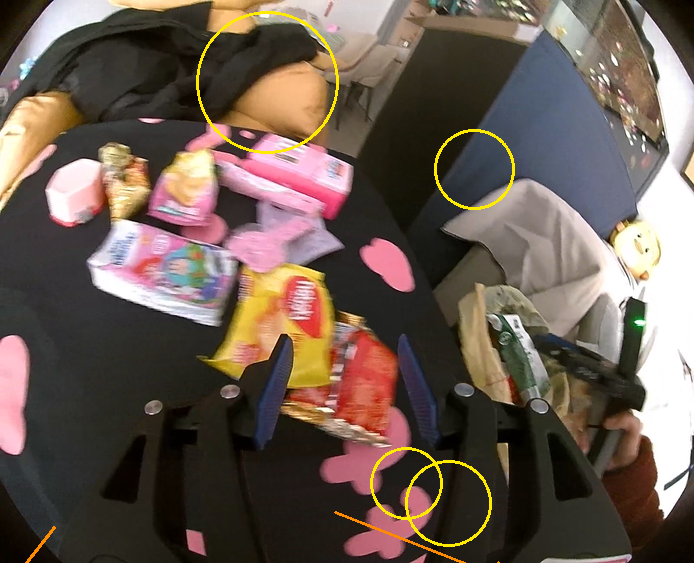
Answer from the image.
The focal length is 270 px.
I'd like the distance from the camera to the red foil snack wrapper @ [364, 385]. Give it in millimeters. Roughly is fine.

about 166 mm

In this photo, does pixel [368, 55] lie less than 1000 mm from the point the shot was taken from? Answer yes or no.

no

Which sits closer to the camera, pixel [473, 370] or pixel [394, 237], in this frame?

pixel [473, 370]

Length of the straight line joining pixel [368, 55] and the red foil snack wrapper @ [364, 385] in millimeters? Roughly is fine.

about 2196 mm

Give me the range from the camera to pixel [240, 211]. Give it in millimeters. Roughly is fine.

about 245 mm

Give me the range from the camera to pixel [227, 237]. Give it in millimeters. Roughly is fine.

about 220 mm

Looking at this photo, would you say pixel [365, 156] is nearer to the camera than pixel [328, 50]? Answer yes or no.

yes

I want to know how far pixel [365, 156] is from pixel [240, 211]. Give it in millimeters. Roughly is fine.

about 658 mm

